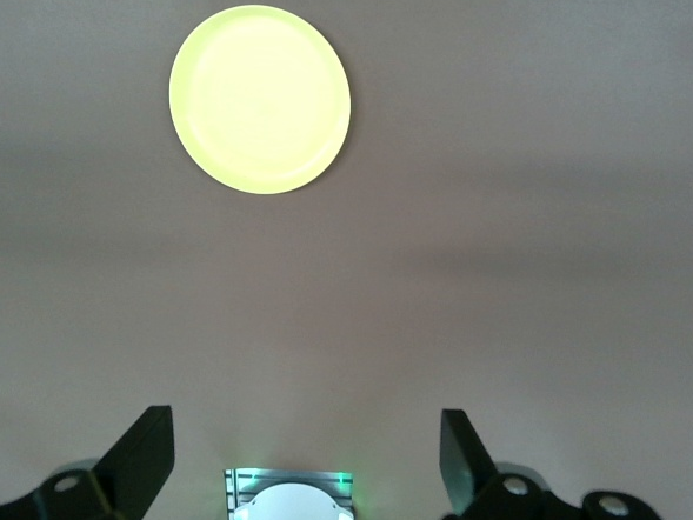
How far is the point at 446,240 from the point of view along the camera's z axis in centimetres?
53.9

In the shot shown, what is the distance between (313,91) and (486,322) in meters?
0.351

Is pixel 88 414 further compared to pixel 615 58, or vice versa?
pixel 88 414

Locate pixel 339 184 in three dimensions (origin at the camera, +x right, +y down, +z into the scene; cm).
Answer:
(-0.8, -8.5, 51.2)

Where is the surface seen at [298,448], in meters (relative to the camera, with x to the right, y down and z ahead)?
(-0.071, 0.277, 0.668)

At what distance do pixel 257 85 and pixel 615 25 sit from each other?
36.5 centimetres

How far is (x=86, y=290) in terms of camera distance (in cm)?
56.3

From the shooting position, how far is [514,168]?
50.5 centimetres

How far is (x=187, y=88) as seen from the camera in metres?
0.464

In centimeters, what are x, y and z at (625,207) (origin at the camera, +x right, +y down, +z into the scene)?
(32.1, -6.0, 52.3)

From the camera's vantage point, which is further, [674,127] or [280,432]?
[280,432]

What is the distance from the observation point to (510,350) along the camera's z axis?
23.61 inches

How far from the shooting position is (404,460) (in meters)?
0.678

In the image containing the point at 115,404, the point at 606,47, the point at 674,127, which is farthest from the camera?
the point at 115,404

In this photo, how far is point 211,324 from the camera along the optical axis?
0.583 m

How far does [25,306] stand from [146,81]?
0.334 metres

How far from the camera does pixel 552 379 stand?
619 mm

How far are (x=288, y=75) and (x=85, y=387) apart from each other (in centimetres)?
50.1

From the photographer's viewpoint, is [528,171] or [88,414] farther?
[88,414]

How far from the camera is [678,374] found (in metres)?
0.616

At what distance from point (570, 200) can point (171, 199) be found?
457 millimetres

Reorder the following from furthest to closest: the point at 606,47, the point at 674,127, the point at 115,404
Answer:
the point at 115,404
the point at 674,127
the point at 606,47

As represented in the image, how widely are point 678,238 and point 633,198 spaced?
0.266 ft
